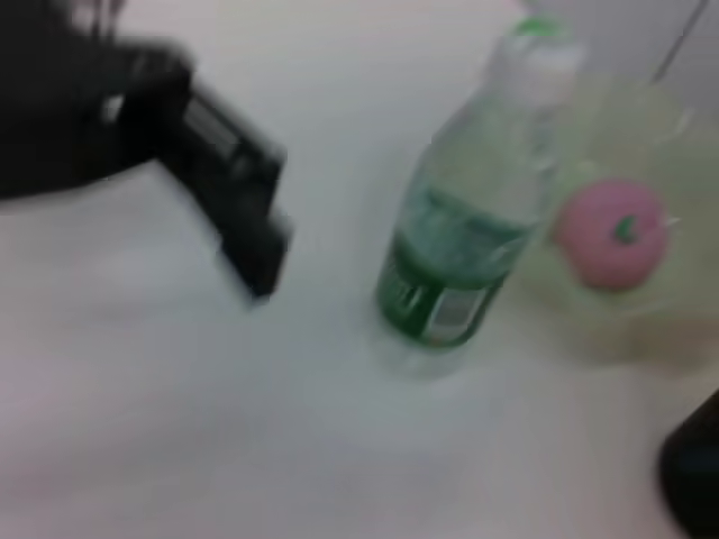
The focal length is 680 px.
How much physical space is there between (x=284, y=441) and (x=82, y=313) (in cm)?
12.1

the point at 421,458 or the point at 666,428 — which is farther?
the point at 666,428

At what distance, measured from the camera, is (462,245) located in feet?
0.954

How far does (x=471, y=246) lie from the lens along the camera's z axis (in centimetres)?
29.1

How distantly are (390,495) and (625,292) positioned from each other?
0.199 m

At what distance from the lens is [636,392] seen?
384 mm

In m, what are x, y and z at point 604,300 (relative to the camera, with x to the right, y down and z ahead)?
(0.145, 0.018, 0.416)

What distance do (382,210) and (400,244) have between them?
0.120 meters

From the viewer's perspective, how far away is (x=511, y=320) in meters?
0.397

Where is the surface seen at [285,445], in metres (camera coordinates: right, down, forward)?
(-0.038, 0.082, 0.321)

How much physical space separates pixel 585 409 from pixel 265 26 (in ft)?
1.200

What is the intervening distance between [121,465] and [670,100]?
411 mm

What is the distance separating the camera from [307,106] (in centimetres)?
48.0

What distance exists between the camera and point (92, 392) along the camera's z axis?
318mm

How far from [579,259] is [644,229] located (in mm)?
41

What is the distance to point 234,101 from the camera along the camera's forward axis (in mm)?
467

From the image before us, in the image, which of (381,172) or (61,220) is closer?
(61,220)

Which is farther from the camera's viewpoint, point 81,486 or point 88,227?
point 88,227

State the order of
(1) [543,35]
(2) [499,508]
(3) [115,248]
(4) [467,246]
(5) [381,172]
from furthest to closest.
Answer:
1. (5) [381,172]
2. (3) [115,248]
3. (2) [499,508]
4. (4) [467,246]
5. (1) [543,35]

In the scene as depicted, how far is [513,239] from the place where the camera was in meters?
0.291

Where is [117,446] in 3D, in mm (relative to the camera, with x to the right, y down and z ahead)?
(-111, 78, 305)

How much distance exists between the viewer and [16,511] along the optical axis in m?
0.280

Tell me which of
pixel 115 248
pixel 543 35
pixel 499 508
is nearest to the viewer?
pixel 543 35
